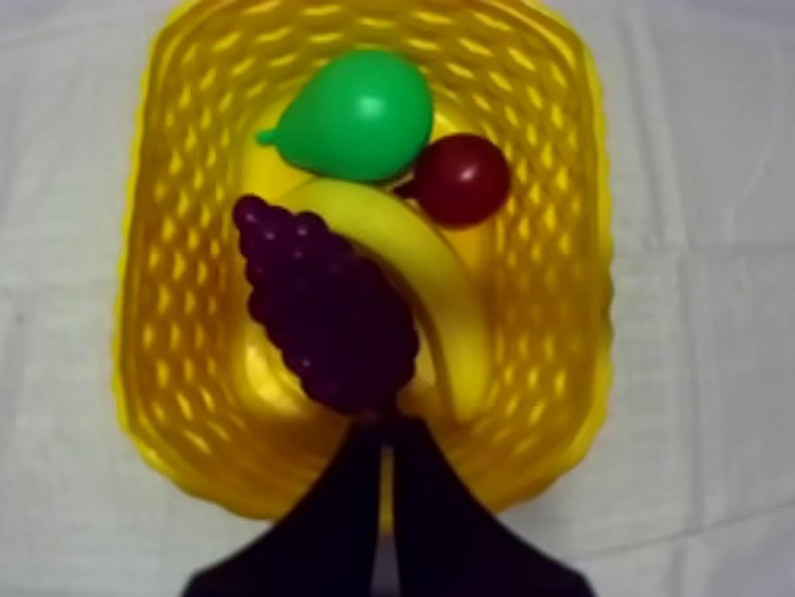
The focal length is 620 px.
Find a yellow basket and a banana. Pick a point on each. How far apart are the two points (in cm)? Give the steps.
Yellow basket: at (224, 426), depth ≈ 24.0 cm
Banana: at (365, 215), depth ≈ 28.6 cm
Difference in the image plane ≈ 10.6 cm
Depth difference = 28.6 - 24.0 = 4.6 cm
Distance = √(difference in the image plane² + depth difference²) = √(10.6² + 4.6²) = 11.6 cm
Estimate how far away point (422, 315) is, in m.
0.288
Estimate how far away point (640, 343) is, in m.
0.324
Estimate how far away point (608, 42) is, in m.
0.345
